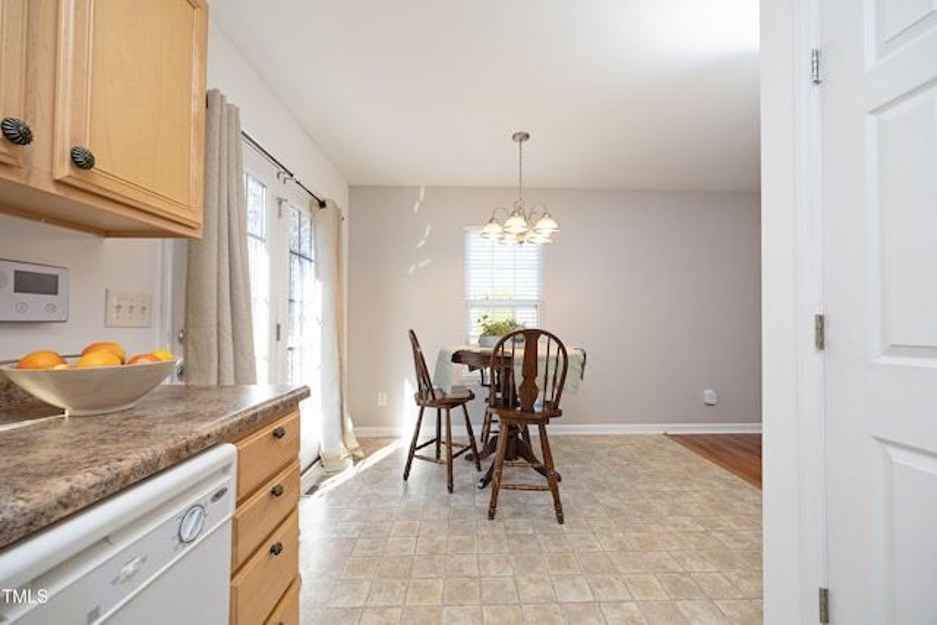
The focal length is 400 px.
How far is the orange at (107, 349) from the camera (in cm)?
93.8
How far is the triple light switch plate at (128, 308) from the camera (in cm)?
136.0
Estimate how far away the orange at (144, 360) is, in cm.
93.0
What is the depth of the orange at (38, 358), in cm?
80.7
